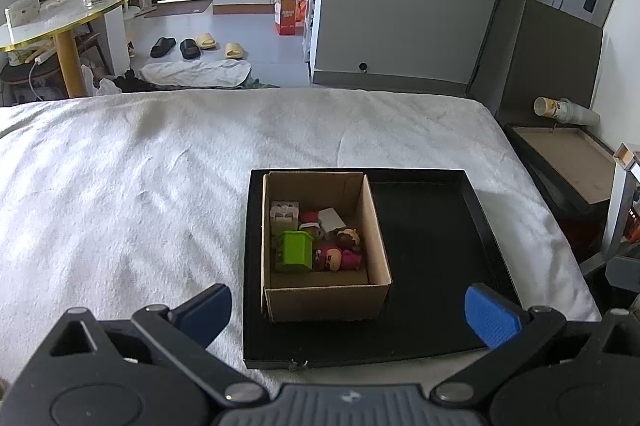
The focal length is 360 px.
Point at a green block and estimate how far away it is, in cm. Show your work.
Pixel: (296, 245)
Endpoints: (293, 272), (294, 230)
Apparent size = √((294 - 293)² + (272 - 230)²) = 42 px
Real size ≈ 5.9 cm
Depth = focal length × real size / apparent size = 360 × 5.9 / 42 = 50.6 cm
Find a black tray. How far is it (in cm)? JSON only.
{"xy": [439, 239], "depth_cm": 61.0}
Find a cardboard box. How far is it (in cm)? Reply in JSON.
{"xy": [344, 295], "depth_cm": 42.1}
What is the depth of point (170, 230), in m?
0.55
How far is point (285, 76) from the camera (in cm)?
192.1
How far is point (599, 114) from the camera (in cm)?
105.2
